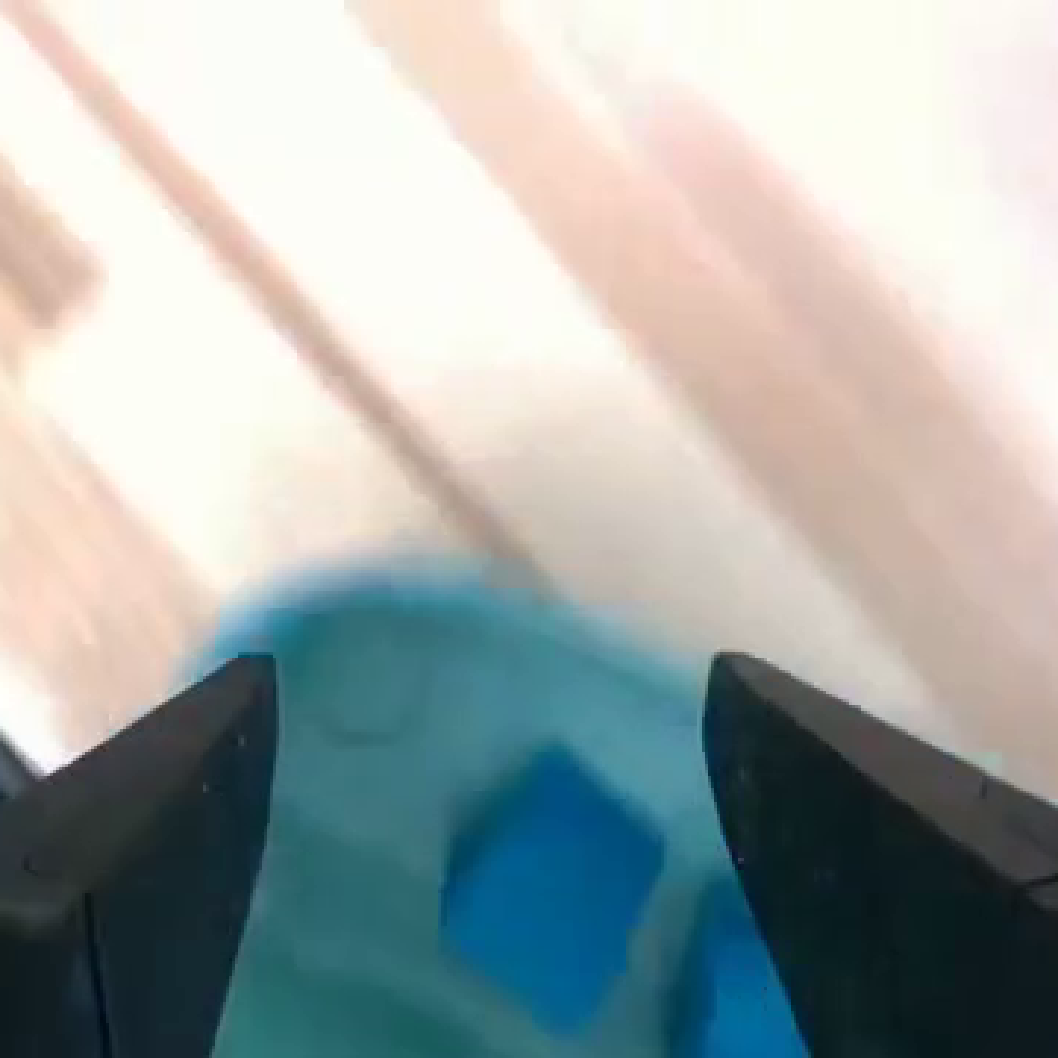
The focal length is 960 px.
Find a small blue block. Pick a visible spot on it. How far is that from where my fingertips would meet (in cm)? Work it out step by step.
Where the fingertips would meet: at (497, 701), depth ≈ 10.9 cm
Small blue block: at (556, 865), depth ≈ 18.1 cm
Ahead = object depth - fingertip depth = 18.1 - 10.9 = 7.2 cm
Right of the fingertips ≈ 1.8 cm
Down from the fingertips ≈ 4.3 cm
Straight-line distance = sqrt(ahead^2 + right^2 + down^2) = sqrt(7.2^2 + 1.8^2 + 4.3^2) = 8.6 cm
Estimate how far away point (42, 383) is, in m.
0.18
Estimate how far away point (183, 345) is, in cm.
17.5
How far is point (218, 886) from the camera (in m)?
0.08
